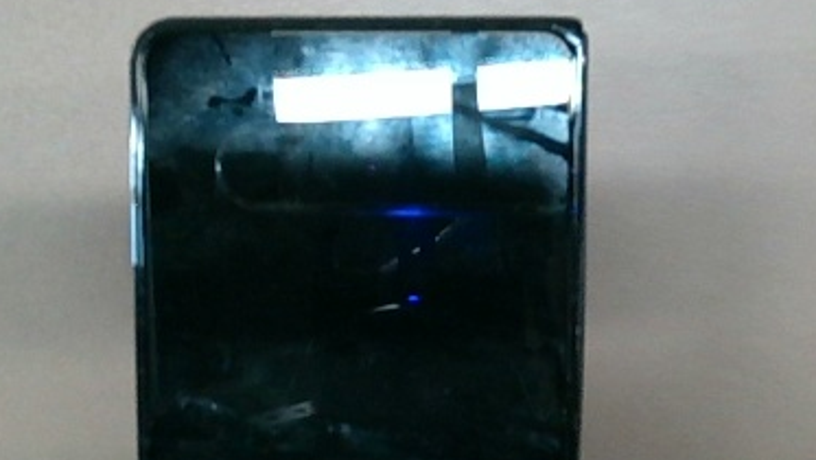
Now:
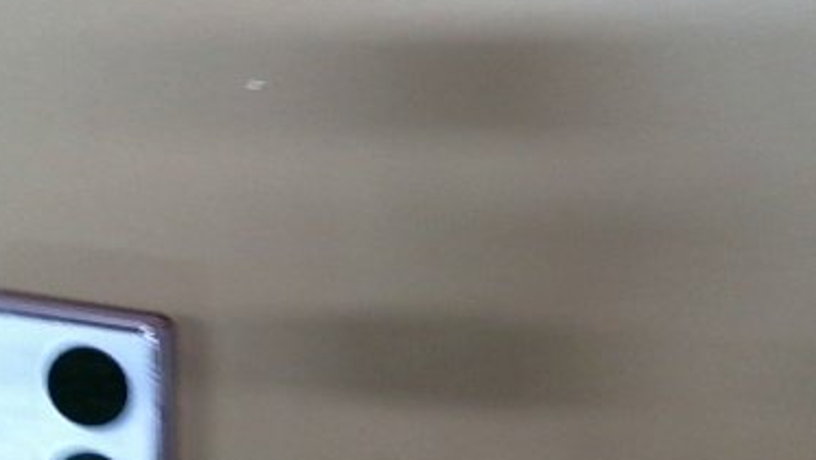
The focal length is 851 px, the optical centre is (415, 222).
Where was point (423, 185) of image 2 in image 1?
hidden
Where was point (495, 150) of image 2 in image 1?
hidden
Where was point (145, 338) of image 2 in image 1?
out of view
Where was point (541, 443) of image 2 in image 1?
out of view
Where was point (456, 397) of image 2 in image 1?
hidden
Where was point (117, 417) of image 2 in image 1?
out of view
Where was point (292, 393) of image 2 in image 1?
out of view
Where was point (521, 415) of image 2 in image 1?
out of view
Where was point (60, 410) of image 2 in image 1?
out of view
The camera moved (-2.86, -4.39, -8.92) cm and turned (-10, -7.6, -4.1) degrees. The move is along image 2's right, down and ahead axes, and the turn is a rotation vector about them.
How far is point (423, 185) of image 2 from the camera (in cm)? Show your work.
Same point in image 1: hidden, so can't triangulate
Depth ≈ 25.9 cm
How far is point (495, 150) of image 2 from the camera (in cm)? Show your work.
Same point in image 1: hidden, so can't triangulate
Depth ≈ 25.3 cm
